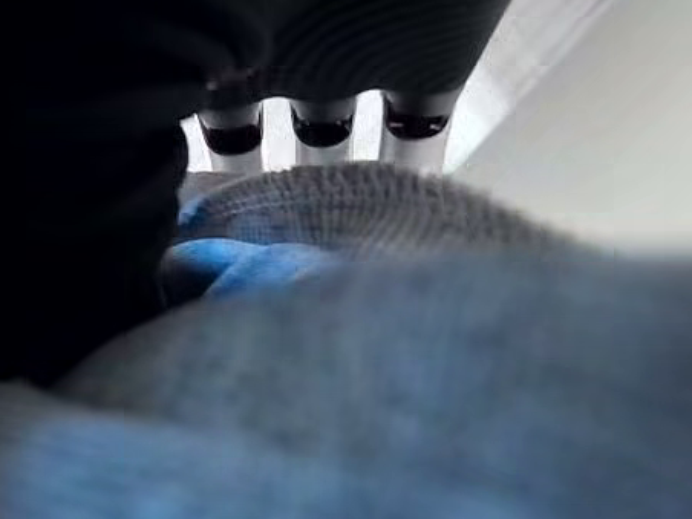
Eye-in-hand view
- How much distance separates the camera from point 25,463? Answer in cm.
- Around 5.4 centimeters
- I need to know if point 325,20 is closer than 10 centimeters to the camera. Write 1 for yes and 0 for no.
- 1
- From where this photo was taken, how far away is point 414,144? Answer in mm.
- Around 126 millimeters
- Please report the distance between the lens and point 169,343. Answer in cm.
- Around 7.2 centimeters
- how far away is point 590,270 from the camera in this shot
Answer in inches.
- Around 3.2 inches
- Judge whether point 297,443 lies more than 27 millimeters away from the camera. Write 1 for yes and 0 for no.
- 1
